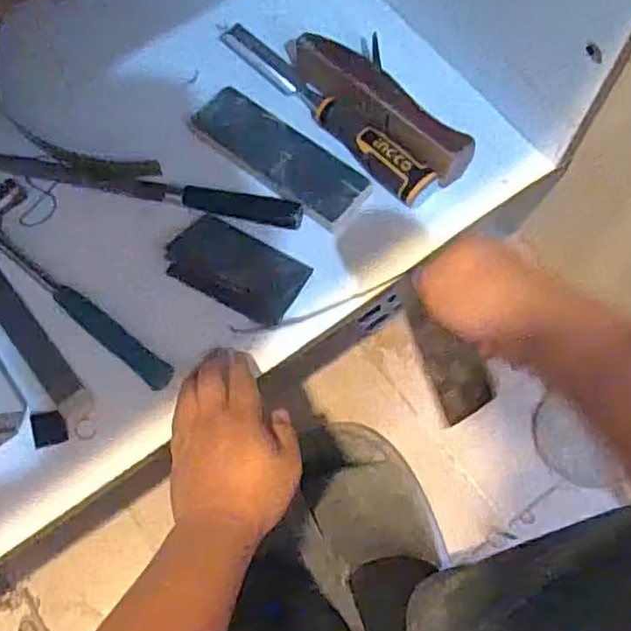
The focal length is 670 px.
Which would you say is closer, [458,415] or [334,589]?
[458,415]

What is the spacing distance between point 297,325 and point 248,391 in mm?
99

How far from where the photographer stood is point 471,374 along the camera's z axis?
1.380ft

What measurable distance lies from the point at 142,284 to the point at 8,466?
0.616 feet

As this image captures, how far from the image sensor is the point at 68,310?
1.912 ft

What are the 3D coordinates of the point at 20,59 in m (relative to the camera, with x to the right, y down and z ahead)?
(-0.305, -0.265, 0.692)

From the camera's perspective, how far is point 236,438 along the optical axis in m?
0.48

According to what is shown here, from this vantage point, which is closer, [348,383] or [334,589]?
[334,589]

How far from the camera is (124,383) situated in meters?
0.56

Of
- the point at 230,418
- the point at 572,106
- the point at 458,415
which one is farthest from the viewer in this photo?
the point at 572,106

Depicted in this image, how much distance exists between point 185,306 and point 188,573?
0.820 ft

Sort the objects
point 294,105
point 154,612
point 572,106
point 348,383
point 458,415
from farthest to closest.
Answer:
point 348,383 → point 294,105 → point 572,106 → point 458,415 → point 154,612

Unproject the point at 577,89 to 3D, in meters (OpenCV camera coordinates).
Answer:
(0.223, -0.193, 0.583)

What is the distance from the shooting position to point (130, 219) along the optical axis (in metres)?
0.61

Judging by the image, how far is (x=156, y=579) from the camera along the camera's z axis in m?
0.39

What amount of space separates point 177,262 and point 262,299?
0.08m

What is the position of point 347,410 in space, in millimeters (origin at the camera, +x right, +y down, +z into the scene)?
(35, 103, 722)

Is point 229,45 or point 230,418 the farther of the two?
point 229,45

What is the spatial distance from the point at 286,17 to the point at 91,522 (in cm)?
55.9

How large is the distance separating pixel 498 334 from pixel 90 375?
1.135 feet

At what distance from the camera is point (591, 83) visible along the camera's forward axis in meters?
0.57

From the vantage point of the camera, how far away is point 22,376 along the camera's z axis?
1.844 feet

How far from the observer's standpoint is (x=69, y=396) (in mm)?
559
